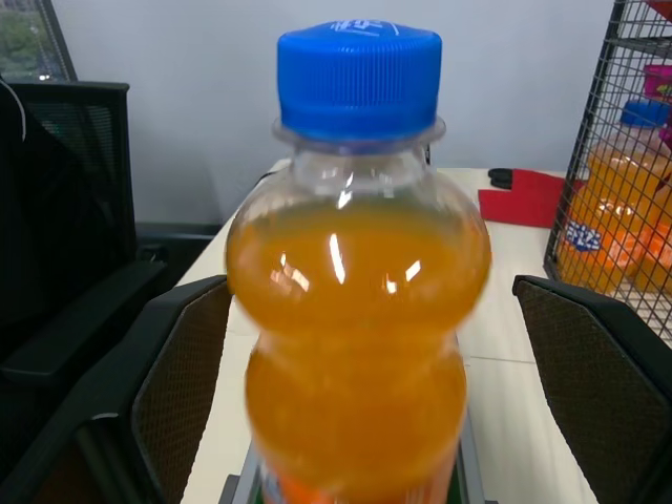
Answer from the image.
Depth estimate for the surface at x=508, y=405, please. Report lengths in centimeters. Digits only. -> 27.1
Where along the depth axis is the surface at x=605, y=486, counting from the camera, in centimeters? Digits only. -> 6.8
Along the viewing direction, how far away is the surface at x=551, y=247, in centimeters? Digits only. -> 39.5
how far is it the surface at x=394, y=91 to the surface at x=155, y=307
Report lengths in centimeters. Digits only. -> 5.5
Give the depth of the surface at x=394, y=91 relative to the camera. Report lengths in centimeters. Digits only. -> 6.3
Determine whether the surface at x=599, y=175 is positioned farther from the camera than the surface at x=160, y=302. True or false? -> true
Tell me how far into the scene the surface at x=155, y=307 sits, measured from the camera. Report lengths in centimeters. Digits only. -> 7.4
